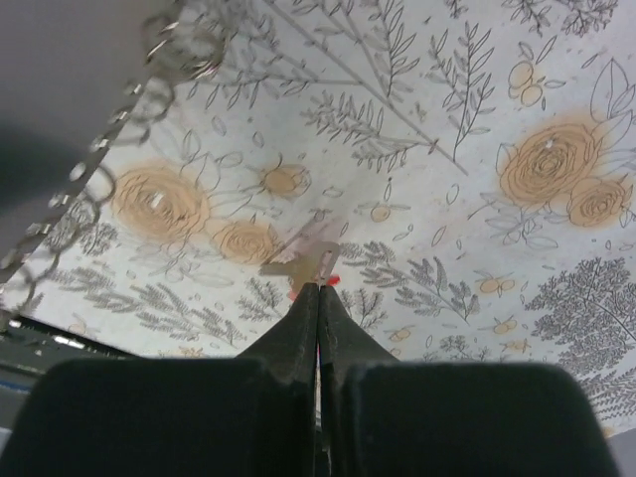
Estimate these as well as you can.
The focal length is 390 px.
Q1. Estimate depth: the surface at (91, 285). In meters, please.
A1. Around 0.193 meters

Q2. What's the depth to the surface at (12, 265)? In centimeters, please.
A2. Around 18.0 centimeters

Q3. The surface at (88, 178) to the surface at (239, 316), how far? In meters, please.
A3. Around 0.105 meters

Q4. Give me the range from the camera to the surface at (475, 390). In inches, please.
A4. Around 1.3 inches

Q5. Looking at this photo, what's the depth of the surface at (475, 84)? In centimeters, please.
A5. Around 14.4 centimeters

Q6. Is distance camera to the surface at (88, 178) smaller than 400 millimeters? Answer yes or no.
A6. Yes

